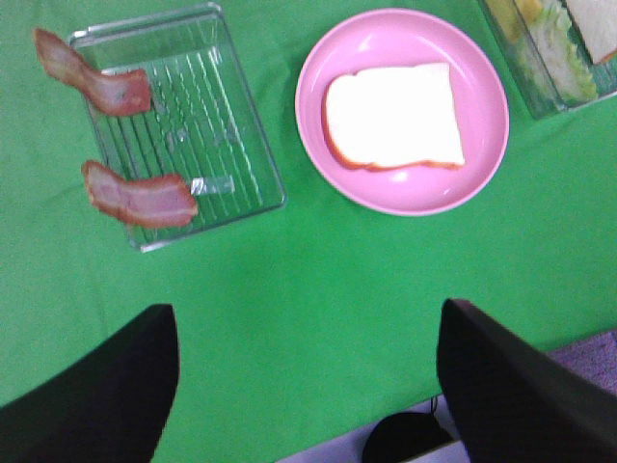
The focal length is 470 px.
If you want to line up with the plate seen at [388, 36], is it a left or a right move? right
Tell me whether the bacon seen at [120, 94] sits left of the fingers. yes
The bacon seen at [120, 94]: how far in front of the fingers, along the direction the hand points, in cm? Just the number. 34.8
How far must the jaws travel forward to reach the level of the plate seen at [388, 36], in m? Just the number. 0.409
